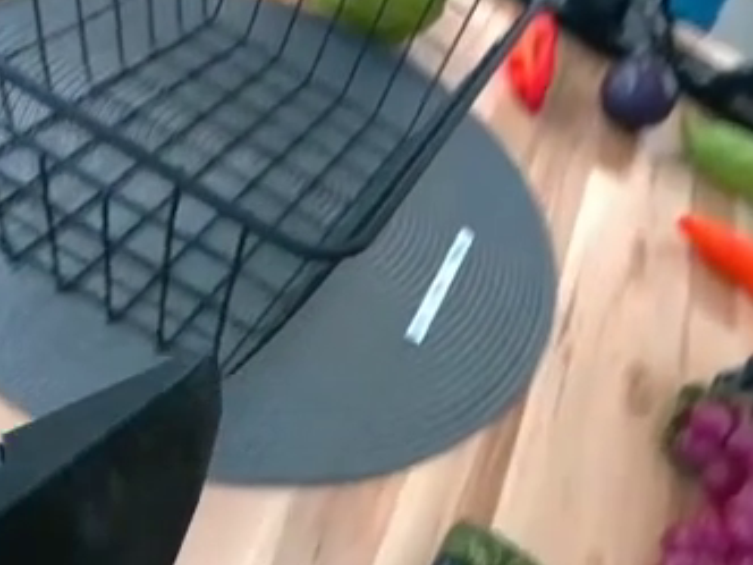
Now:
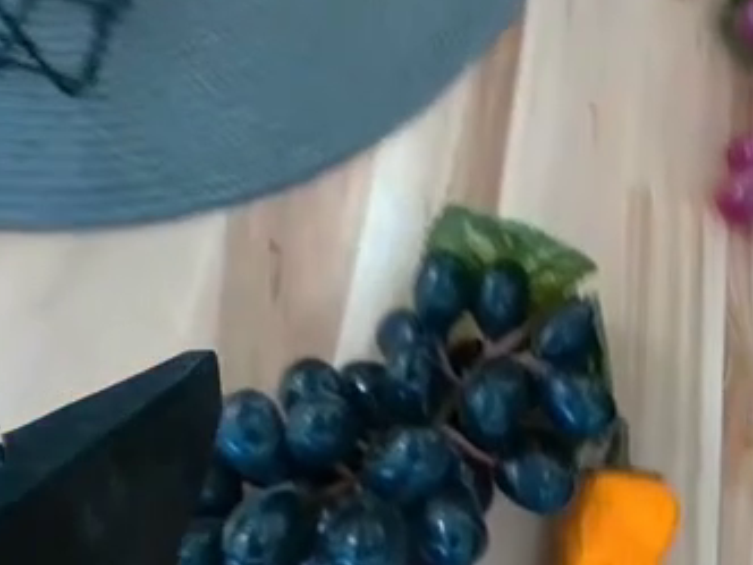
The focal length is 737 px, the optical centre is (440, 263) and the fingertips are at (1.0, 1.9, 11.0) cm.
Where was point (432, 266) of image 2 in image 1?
[443, 562]
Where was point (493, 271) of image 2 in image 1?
out of view
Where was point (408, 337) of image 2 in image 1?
out of view
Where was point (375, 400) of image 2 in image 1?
out of view
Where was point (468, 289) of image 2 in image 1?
out of view
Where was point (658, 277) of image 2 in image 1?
out of view
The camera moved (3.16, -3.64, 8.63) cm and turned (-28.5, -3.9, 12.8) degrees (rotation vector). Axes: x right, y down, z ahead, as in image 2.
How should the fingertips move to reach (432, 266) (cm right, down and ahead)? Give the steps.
Match in image 1: (443, 562)
Lens distortion: small
With the camera's turn undone = (443, 562) rotated by (28.5, 3.9, -12.8) degrees = (514, 170)
Shift in y = 170 - 266 = -96 px
Pixels from centre = 170 - 263 = -93 px
Depth = (focal length * move down - pixels from centre * move ahead) / shift = (737 * (-3.64) - (-93) * 8.63) / (-96) = (-2682.68 - (-802.59)) / (-96) = -1880.09 / (-96) = 19.6 cm
Right of the camera = (x - centre x) * depth / focal length = (432 - 440) * 19.6 / 737 = -0.2 cm
Down from the camera = (y - centre y) * depth / focal length = (266 - 263) * 19.6 / 737 = 0.1 cm
From the fingertips = (right, down, depth) - fingertips = (-0.2, 0.1, 19.6) - (1.0, 1.9, 11.0) = (-1.2, -1.8, 8.6) cm
Between the fingers? no
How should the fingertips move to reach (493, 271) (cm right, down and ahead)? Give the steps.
Match in image 1: out of view, so can't triangulate
Depth ~ 20.7 cm
Right of the camera = (x - centre x) * depth / focal length = (493 - 440) * 20.7 / 737 = 1.5 cm
Down from the camera = (y - centre y) * depth / focal length = (271 - 263) * 20.7 / 737 = 0.2 cm
From the fingertips = (right, down, depth) - fingertips = (1.5, 0.2, 20.7) - (1.0, 1.9, 11.0) = (0.5, -1.7, 9.7) cm
Between the fingers? no
